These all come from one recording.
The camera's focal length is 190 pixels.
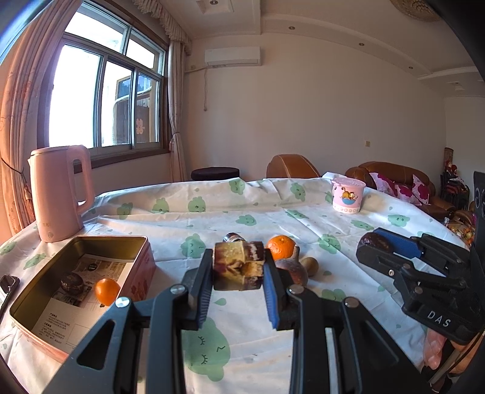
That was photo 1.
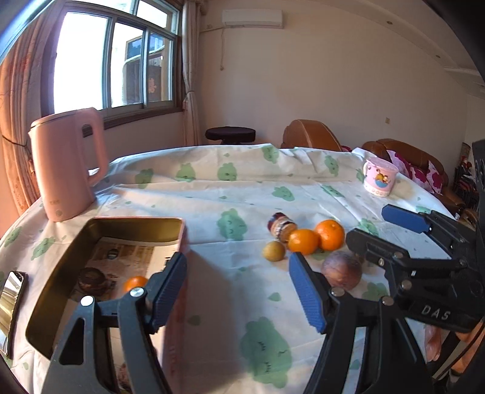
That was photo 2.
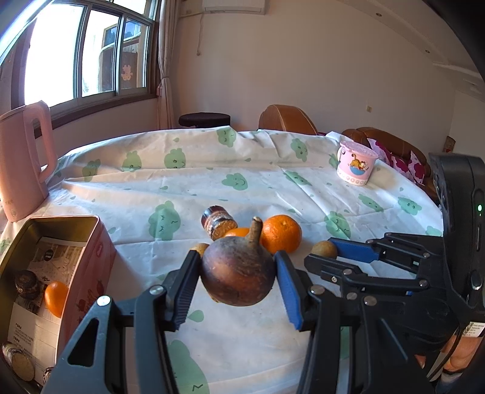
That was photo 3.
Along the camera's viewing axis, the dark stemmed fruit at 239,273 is 4 inches out.
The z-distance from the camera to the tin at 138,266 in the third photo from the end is 7 inches.
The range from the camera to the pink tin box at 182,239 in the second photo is 7 inches.
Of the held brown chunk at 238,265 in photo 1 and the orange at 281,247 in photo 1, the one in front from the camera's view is the held brown chunk.
